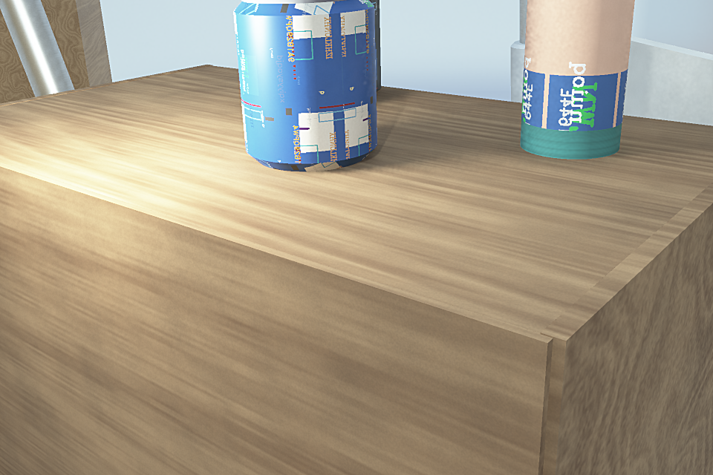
Question: What's the camera depth reading for pixel (640, 194)? I need it in cm.
Answer: about 33.6 cm

Question: What is the distance between the camera and pixel (66, 415)? I need it in cm.
Answer: about 46.2 cm

Question: what depth is pixel (654, 185) at
I need it in cm.
Answer: about 34.8 cm

Question: Quick check: how far is pixel (532, 365) from pixel (654, 185)? I need it in cm.
Answer: about 16.2 cm

Question: I'm wondering how far pixel (1, 460) is from pixel (46, 158). I need it in cm.
Answer: about 27.2 cm

Question: Could you figure out which of pixel (532, 365) and pixel (46, 158) is farther away?
Answer: pixel (46, 158)

Question: Distance from pixel (640, 194) to pixel (318, 364)? I need it in cm.
Answer: about 16.4 cm

Question: Would you say pixel (1, 460) is behind pixel (318, 364), depth-wise, from the camera's view?
Answer: yes

